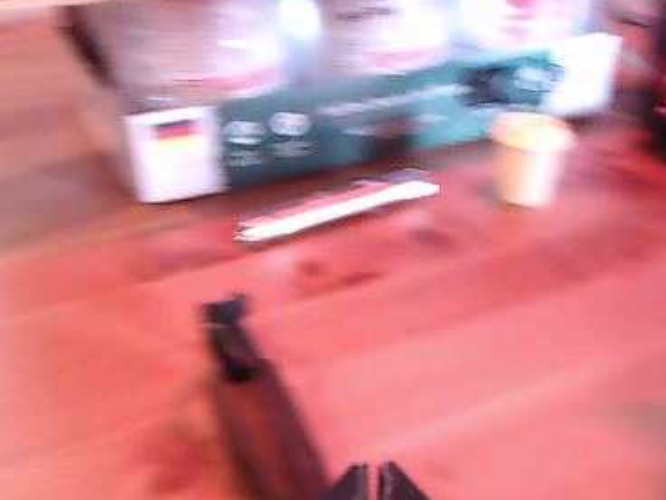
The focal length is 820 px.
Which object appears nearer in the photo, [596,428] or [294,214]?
[596,428]

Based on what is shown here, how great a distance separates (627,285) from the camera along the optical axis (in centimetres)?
39.3

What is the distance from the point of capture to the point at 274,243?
42.7cm

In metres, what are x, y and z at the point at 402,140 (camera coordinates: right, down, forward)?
(0.043, -0.067, 0.506)

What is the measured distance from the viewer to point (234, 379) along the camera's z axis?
299mm

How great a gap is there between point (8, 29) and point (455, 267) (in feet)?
1.58

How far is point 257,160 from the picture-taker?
1.543 ft

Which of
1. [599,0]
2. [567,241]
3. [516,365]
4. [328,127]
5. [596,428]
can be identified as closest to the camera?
[596,428]

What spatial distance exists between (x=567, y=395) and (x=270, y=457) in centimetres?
13.1

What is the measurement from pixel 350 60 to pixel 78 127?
0.628 ft

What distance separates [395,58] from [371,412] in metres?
0.23

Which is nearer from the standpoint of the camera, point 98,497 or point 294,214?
point 98,497

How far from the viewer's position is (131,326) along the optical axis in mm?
369

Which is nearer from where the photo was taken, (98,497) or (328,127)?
(98,497)

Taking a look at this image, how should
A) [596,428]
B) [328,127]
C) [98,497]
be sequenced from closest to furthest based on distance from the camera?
[98,497] < [596,428] < [328,127]

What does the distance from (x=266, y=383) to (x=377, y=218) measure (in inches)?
6.84

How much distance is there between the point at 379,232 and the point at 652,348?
15.1 centimetres

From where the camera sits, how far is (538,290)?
1.282 ft

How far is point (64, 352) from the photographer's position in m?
0.35

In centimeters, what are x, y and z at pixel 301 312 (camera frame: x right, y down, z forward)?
(-1.5, 2.9, 37.8)

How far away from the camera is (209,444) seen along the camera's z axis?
306mm

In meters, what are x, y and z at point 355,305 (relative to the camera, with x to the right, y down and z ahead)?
(0.011, 0.026, 0.381)

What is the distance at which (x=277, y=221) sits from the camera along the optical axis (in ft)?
1.40
